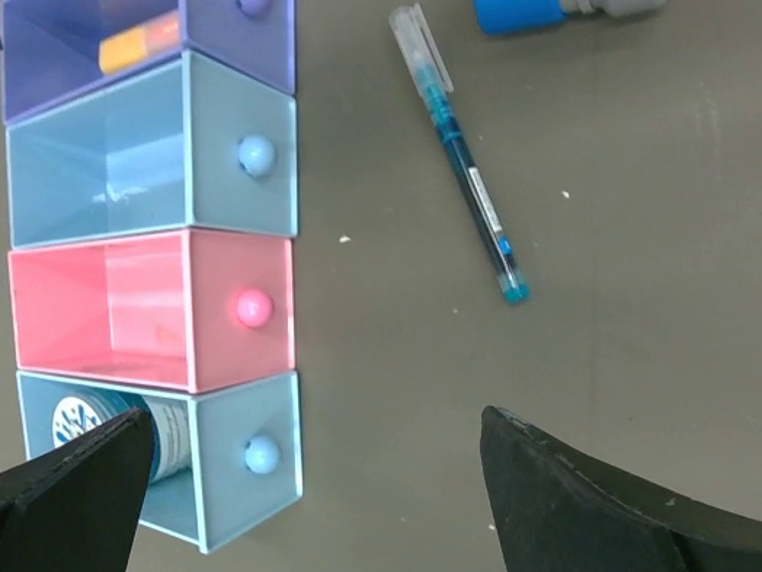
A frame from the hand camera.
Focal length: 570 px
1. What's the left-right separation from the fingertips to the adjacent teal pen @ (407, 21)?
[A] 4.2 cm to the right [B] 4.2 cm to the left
A
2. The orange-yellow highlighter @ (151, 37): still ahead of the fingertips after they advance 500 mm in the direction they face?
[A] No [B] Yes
A
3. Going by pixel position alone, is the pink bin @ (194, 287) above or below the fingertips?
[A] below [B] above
B
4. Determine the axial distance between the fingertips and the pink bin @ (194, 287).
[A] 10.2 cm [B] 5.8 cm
A
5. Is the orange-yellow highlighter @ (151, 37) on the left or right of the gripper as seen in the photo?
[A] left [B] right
A
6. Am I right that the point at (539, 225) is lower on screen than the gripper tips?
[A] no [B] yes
A
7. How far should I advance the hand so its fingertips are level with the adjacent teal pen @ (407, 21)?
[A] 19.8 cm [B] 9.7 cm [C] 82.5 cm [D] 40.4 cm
A
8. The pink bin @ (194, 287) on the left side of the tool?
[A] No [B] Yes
B
